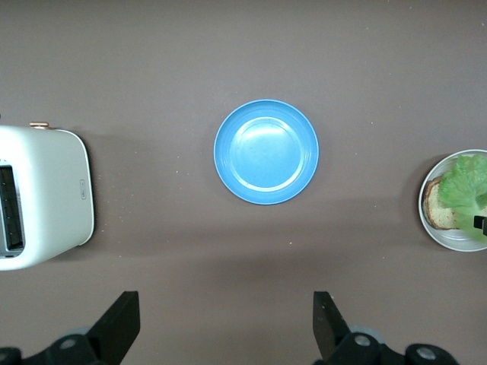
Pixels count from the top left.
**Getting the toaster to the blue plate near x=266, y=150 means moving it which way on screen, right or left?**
right

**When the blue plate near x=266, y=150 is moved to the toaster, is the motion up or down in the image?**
down

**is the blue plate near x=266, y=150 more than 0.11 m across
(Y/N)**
Y

